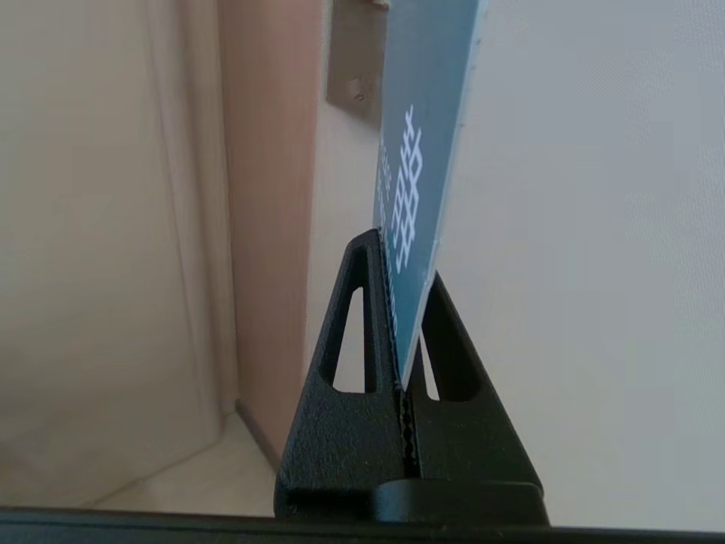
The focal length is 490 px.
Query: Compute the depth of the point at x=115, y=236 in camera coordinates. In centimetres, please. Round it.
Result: 69 centimetres
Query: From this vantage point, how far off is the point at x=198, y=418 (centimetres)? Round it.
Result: 103 centimetres
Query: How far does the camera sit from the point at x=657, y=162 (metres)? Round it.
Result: 0.23 metres
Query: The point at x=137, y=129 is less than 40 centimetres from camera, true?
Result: no
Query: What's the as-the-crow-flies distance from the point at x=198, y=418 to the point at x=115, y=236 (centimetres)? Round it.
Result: 50 centimetres
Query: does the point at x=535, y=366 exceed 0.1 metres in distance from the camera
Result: yes
